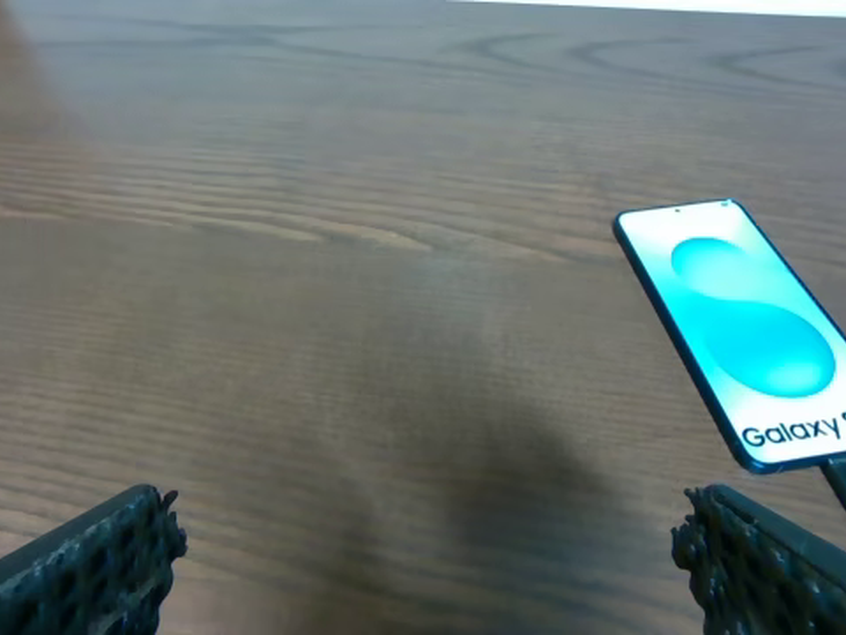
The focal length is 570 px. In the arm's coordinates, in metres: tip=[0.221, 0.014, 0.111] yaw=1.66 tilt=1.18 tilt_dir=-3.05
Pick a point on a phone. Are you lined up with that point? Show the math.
Phone: at (802, 406)
Spot straight below the gripper: below the picture
Error right in the picture ≈ 0.161 m
Error up in the picture ≈ 0.093 m
Picture right, in the arm's axes = (cos(yaw), sin(yaw)) = (cos(1.66), sin(1.66)) = (-0.089, 0.996)
Picture up, in the arm's axes = (-sin(yaw), cos(yaw)) = (-0.996, -0.089)
Move = error right · picture right + error up · picture up = 0.161 · (-0.089, 0.996) + 0.093 · (-0.996, -0.089) = (-0.107, 0.152) m
New position = tip + move = (0.221, 0.014) + (-0.107, 0.152) = (0.114, 0.166) m
Length of the move = √((-0.107)² + 0.152²) = 0.186 m
Lined up (within 0.02 m)? 0.186 ≥ 0.02, so no
